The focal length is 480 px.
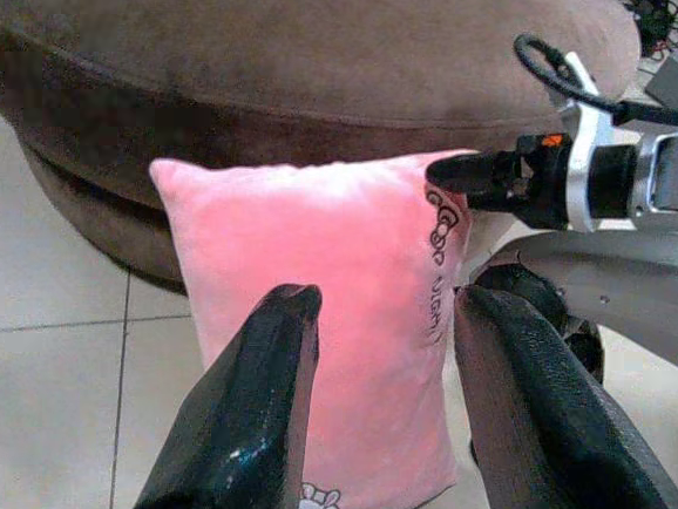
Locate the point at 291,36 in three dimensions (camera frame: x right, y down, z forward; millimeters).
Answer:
(-38, -174, 381)

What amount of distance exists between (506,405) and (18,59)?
48.7 cm

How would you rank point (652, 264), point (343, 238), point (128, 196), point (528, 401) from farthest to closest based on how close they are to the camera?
point (128, 196) → point (343, 238) → point (652, 264) → point (528, 401)

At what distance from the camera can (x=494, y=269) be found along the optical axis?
413mm

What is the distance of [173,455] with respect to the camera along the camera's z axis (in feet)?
0.201

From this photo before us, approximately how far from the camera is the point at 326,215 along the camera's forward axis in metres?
0.372

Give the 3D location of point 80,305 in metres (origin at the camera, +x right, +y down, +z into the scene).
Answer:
(-0.346, 0.069, 0.637)

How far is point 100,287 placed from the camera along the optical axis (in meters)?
0.656

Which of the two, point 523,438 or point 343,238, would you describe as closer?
point 523,438

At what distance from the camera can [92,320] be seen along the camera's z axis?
0.628 meters

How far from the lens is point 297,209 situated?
0.370 metres

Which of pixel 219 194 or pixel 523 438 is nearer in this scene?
pixel 523 438

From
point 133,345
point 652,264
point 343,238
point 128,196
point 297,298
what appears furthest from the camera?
point 133,345

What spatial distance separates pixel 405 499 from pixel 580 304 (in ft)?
0.922

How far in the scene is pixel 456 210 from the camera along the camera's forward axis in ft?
1.306

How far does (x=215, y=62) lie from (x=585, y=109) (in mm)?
270

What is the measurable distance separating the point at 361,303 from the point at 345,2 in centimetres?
25.5

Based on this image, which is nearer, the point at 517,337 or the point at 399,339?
the point at 517,337

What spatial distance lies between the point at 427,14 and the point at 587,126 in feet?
0.648

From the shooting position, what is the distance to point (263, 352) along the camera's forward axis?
0.233ft

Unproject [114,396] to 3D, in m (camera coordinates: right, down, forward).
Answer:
(-0.272, 0.173, 0.577)

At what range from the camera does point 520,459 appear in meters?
0.067
